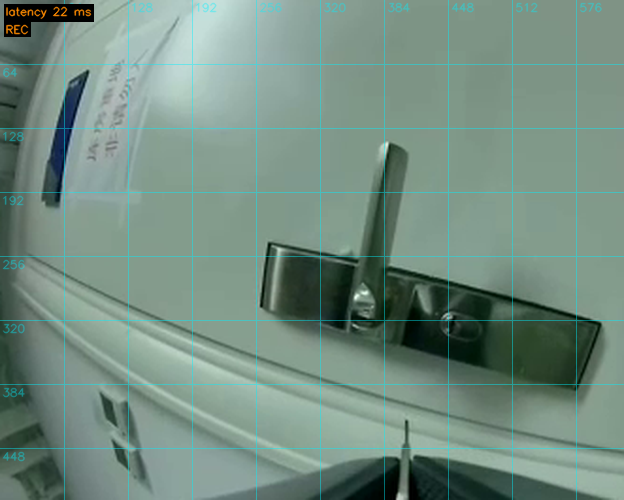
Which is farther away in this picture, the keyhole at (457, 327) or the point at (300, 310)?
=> point at (300, 310)
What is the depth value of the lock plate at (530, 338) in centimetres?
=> 18.1
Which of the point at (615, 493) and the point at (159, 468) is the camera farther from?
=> point at (159, 468)
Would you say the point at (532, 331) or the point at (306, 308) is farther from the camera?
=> point at (306, 308)
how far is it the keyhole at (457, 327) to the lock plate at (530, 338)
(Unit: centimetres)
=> 6.7
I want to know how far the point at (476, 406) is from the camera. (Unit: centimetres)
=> 20.6
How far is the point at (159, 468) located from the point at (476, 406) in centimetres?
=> 56.7
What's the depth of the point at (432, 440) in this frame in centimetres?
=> 22.0
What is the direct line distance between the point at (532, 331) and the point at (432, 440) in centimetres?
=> 14.8
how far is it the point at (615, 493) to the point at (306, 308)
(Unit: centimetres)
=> 40.0
